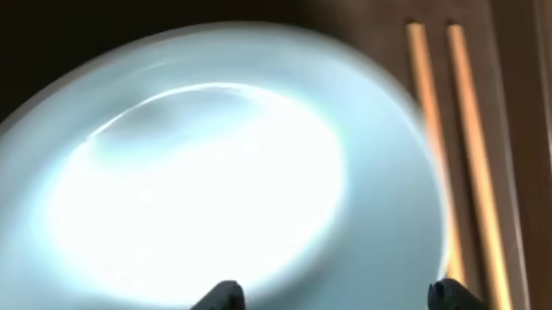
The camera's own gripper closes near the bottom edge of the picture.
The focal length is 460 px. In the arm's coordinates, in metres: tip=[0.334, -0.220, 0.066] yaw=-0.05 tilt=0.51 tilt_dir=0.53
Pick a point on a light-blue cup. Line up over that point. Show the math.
Light-blue cup: pixel (216, 159)
Going straight down, the gripper lands at: (250, 208)
Error right in the image ≈ -0.011 m
Error up in the image ≈ 0.017 m
Image right, in the arm's axes = (cos(yaw), sin(yaw)) = (cos(-0.05), sin(-0.05)) = (0.999, -0.050)
Image up, in the arm's axes = (-sin(yaw), cos(yaw)) = (0.050, 0.999)
Move = error right · image right + error up · image up = -0.011 · (0.999, -0.050) + 0.017 · (0.050, 0.999) = (-0.010, 0.018) m
Target = tip + move = (0.334, -0.220) + (-0.010, 0.018) = (0.324, -0.202) m
Distance to move = √((-0.010)² + 0.018²) = 0.021 m
Lined up already (within 0.02 m)? 0.021 ≥ 0.02, so no
